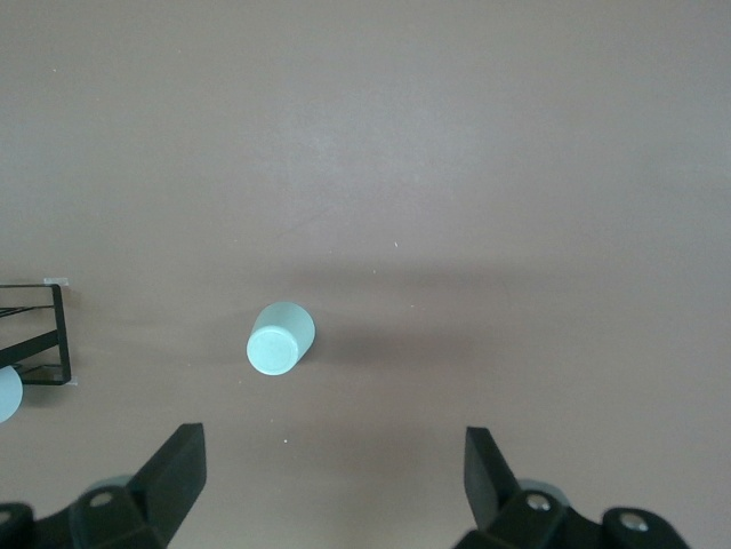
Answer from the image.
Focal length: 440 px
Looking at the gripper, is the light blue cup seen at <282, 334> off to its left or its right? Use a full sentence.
Relative to the end effector, the light blue cup seen at <282, 334> falls on the left.

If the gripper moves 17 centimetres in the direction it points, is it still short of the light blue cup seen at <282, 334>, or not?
yep

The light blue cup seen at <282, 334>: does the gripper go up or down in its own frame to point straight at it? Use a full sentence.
For pointing at the light blue cup seen at <282, 334>, the required vertical shift in the gripper's own frame is down.

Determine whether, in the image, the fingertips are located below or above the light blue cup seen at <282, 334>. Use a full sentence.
The fingertips appear below the light blue cup seen at <282, 334> in the image.

